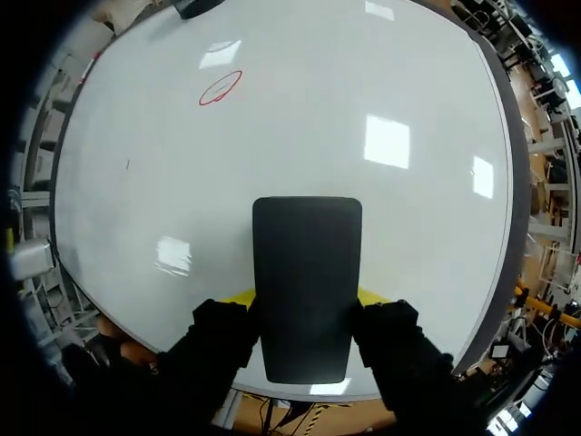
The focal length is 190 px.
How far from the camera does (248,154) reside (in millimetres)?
133

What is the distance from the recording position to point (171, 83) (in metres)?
0.128

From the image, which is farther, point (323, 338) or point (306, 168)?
point (306, 168)

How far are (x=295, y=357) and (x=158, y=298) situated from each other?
0.526 ft

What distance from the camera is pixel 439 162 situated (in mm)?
128

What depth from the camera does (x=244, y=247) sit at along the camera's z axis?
0.138 metres

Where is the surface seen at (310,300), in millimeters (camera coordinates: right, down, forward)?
(4, 38, 83)

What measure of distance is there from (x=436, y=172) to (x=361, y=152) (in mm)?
70

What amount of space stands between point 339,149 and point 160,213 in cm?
16.2

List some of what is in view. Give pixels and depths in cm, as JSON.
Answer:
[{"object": "dark rectangular eraser", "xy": [307, 272], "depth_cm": 8.3}]

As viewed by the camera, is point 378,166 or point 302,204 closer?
point 302,204

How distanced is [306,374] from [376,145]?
16.1cm

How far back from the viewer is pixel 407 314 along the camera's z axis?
0.067 meters

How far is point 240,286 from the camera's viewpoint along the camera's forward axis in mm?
141

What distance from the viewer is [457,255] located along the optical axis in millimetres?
133

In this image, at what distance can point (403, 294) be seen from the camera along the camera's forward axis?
0.451 ft

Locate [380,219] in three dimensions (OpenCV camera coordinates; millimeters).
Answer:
(59, 0, 133)
